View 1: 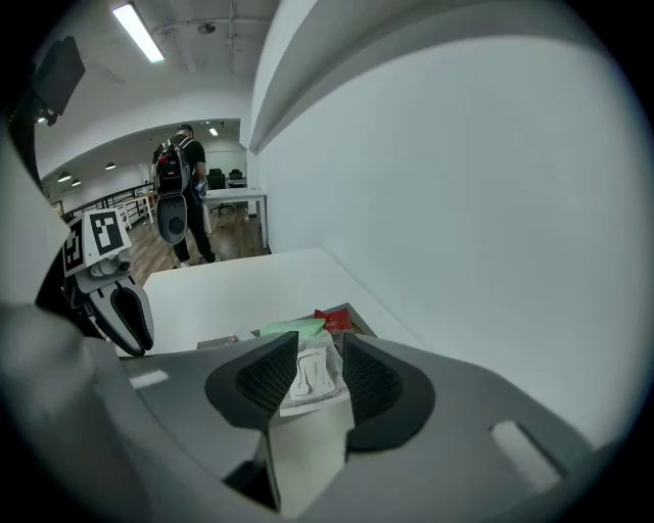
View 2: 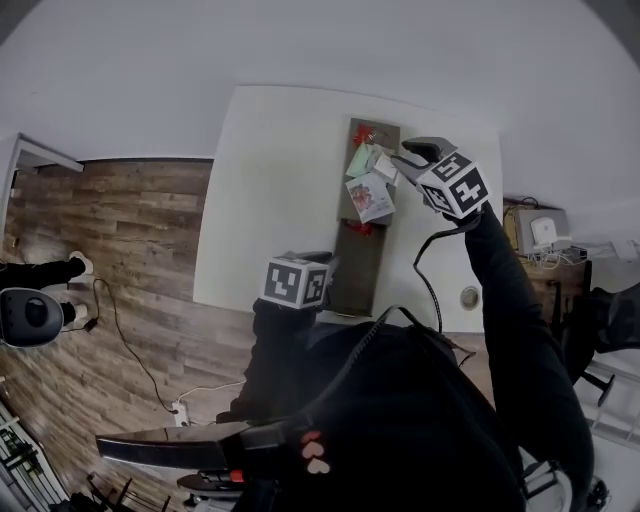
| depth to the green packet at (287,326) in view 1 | 20.4cm |
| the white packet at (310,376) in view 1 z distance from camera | 15.0cm |
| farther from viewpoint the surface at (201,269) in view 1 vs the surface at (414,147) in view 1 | the surface at (201,269) in view 1 |
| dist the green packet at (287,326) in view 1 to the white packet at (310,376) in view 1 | 7.5cm |
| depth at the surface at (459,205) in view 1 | 18.3cm |
